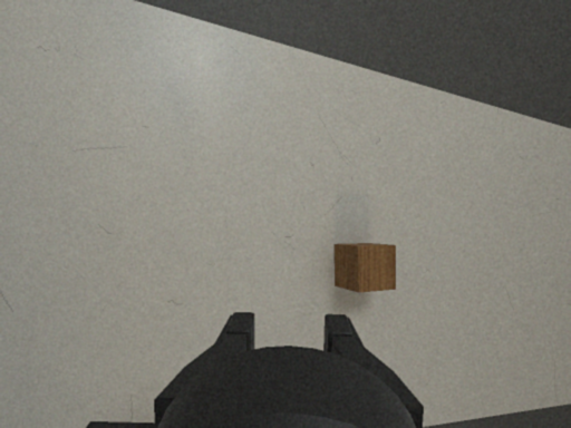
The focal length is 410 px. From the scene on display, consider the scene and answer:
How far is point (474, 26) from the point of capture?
1.219 ft

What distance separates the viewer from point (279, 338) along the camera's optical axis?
0.285 metres

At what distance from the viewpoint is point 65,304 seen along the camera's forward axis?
23.1cm

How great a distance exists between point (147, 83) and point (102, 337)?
6.07 inches

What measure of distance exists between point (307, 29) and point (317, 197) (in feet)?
0.404

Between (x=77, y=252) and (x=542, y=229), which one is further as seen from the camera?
(x=542, y=229)

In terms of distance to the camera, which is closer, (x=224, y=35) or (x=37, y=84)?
(x=37, y=84)

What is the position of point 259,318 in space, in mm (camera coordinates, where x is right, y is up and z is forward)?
(-18, -71, 279)

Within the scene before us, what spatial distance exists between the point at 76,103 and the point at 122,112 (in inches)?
0.96

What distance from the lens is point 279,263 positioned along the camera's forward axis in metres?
0.286

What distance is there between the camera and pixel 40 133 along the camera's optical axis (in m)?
0.227

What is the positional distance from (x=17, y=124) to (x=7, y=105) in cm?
1.1

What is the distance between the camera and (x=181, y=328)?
0.258m

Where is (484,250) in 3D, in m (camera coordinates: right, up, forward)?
(0.180, -0.033, 0.371)

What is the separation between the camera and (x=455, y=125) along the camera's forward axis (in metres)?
0.359

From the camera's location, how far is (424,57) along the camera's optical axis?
0.346 meters
